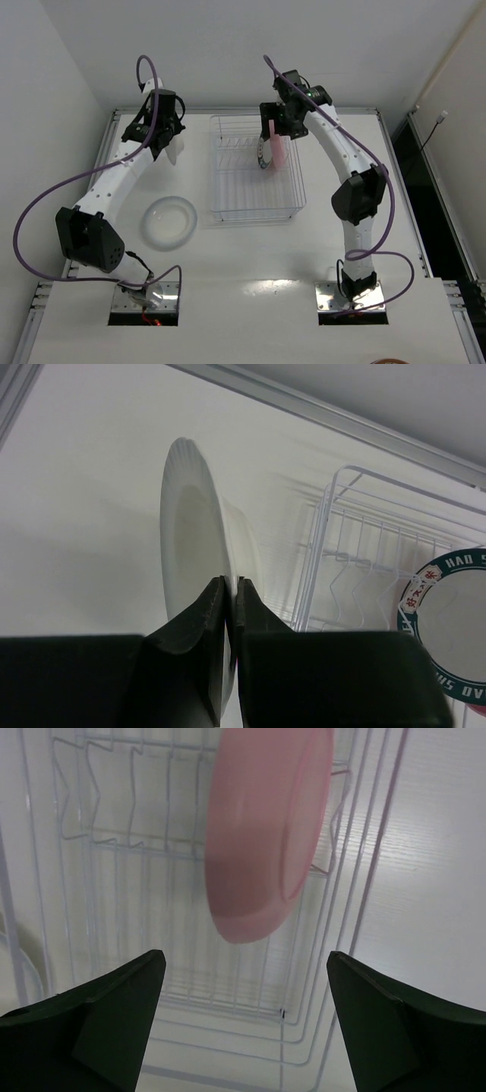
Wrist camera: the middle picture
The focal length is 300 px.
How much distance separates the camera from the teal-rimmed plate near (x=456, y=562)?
399 millimeters.
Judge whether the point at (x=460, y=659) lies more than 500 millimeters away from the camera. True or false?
False.
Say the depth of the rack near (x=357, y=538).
445 millimeters.
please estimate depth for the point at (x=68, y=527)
377 millimeters.
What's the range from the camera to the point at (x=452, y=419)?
460 millimeters.
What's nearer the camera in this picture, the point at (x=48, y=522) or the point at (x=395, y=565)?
The point at (x=48, y=522).
